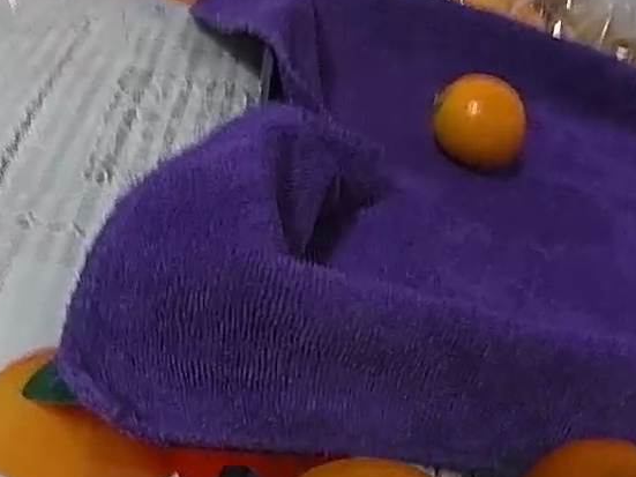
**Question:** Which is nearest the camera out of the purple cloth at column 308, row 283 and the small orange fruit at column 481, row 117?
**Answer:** The purple cloth

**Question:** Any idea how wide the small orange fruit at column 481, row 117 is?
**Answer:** ~3.4cm

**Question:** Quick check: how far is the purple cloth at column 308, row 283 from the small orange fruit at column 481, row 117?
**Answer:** ~13.2cm

